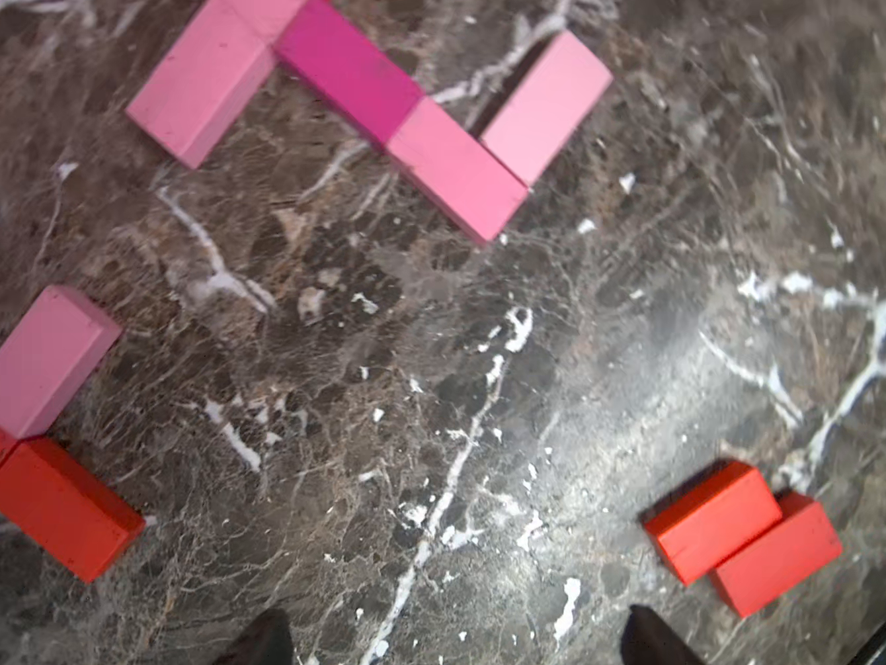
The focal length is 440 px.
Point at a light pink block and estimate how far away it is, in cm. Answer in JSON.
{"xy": [449, 166], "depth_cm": 19.8}
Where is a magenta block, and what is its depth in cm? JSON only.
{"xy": [326, 50], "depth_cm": 19.1}
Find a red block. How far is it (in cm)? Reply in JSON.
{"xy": [798, 546], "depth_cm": 21.9}
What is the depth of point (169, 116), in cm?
19.2
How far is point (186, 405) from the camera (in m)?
0.21
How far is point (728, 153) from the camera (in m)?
0.22
